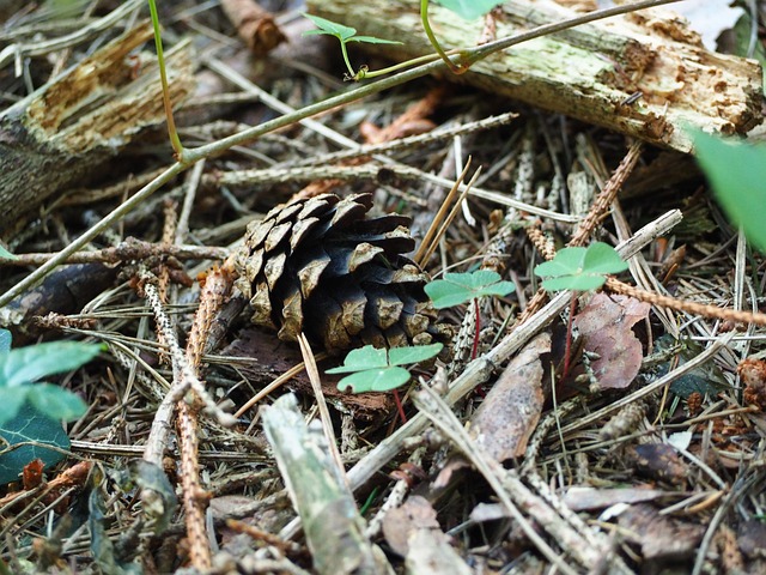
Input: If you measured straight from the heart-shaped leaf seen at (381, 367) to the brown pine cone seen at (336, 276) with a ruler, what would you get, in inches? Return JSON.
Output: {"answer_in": 1.4}
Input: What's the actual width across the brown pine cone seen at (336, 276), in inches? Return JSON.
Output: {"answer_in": 1.6}
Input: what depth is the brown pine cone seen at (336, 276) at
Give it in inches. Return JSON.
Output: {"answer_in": 10.0}
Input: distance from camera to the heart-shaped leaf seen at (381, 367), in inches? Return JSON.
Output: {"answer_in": 8.9}
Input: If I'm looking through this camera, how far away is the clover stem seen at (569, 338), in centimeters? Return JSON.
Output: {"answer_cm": 23.5}
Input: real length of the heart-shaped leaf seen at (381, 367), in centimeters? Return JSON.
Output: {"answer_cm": 2.8}
